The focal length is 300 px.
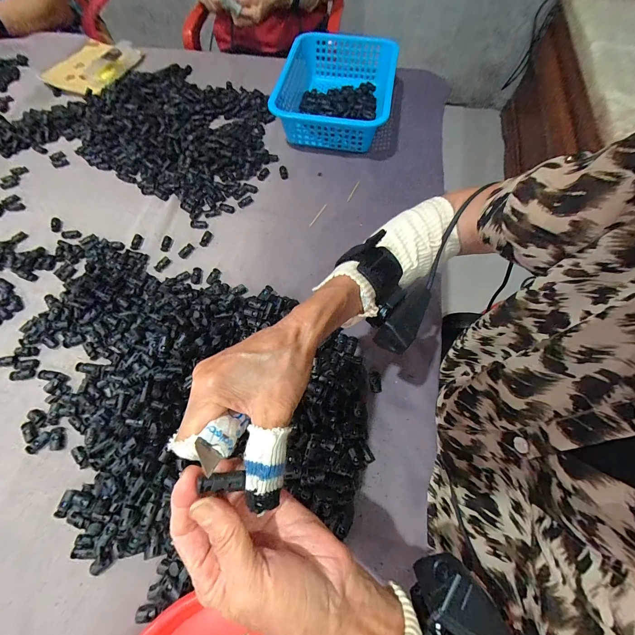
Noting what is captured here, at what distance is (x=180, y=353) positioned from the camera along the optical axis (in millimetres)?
375

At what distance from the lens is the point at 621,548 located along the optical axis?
166mm

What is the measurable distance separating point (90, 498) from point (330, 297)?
14.26 inches

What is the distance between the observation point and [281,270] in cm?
49.1

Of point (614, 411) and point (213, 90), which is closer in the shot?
point (614, 411)

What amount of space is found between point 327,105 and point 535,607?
81.8 cm

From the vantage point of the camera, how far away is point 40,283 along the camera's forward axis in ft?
1.577

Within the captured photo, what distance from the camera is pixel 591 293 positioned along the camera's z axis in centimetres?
21.6

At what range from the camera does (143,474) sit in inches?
12.53

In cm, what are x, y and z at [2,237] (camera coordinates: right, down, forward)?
(-54.4, -13.8, 52.2)

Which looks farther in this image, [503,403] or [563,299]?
[503,403]

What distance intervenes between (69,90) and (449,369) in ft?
3.192

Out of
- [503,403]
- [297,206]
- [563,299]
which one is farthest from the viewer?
[297,206]

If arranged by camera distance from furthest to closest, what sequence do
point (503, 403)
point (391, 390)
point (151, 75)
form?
point (151, 75), point (391, 390), point (503, 403)

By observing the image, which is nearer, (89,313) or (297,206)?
(89,313)

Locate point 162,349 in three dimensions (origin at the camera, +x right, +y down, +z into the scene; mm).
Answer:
(-194, 41, 380)

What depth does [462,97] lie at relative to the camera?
4.604ft

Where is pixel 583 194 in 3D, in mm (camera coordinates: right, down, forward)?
(176, -81, 201)

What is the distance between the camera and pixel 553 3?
1148 mm

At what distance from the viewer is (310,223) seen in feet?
1.757

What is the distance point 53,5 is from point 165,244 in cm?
89.5

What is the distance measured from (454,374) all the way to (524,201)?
24.1 centimetres

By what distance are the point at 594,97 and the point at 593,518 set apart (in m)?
1.146
